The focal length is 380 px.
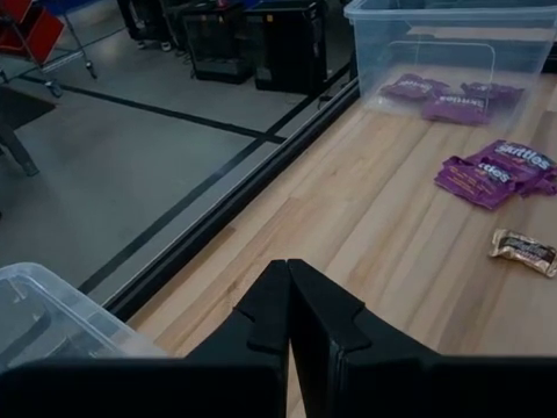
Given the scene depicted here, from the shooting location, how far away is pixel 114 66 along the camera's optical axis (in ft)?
12.00

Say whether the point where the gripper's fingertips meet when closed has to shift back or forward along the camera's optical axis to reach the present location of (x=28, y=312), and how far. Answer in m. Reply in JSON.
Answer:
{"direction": "forward", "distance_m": 0.127}

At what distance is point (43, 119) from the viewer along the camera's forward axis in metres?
2.95

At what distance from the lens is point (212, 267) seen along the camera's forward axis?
396 millimetres

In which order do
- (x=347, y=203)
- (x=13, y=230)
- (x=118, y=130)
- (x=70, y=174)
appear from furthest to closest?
(x=118, y=130)
(x=70, y=174)
(x=13, y=230)
(x=347, y=203)

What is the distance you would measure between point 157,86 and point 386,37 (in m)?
2.95

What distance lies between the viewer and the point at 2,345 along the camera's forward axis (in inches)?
9.14

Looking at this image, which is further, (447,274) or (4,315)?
(447,274)

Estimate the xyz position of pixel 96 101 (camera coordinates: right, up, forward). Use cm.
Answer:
(-153.4, 90.7, 305.3)

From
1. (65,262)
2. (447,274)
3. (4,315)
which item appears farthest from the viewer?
(65,262)

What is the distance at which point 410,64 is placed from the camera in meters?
0.51

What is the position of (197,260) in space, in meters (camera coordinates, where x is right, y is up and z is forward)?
(-0.089, -0.057, 0.407)

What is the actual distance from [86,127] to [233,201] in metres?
2.72

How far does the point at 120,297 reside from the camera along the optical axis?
36.1 centimetres

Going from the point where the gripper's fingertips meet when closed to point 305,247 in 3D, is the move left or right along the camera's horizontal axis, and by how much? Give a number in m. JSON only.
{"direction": "right", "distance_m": 0.027}

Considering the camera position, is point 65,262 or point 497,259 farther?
point 65,262

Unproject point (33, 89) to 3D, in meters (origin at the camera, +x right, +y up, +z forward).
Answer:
(-2.431, 1.180, 3.519)

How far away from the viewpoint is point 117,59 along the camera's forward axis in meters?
3.81

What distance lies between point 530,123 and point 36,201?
2.32 meters

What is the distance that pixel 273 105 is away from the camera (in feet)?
8.28

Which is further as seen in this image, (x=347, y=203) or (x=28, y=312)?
(x=347, y=203)

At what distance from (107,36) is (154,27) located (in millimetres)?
1038

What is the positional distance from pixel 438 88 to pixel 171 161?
1870 mm

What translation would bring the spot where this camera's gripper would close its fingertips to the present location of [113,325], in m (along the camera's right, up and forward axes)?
(-0.087, -0.040, 0.077)

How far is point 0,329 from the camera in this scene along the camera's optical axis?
0.743 feet

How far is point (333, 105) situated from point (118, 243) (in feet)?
4.68

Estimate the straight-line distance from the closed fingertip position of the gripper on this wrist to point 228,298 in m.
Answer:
0.27
